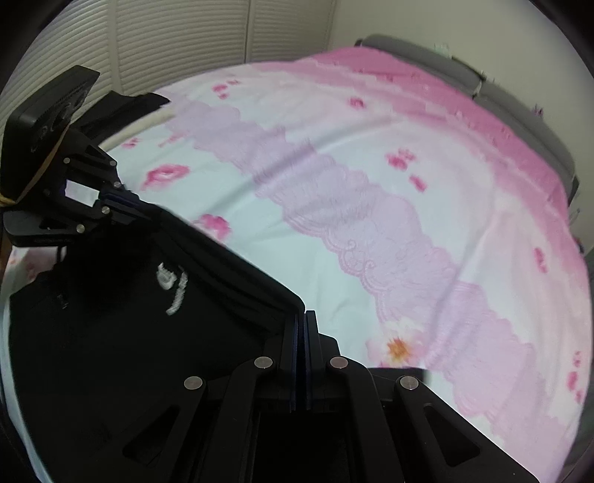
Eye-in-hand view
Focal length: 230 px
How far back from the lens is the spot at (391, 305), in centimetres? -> 20.5 centimetres
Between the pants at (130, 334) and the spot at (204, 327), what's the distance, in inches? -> 3.2 inches
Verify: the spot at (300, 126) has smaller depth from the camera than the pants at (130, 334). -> No
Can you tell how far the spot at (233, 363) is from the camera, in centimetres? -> 16.0 centimetres
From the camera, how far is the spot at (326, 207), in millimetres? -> 254 millimetres
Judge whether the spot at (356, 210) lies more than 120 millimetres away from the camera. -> Yes
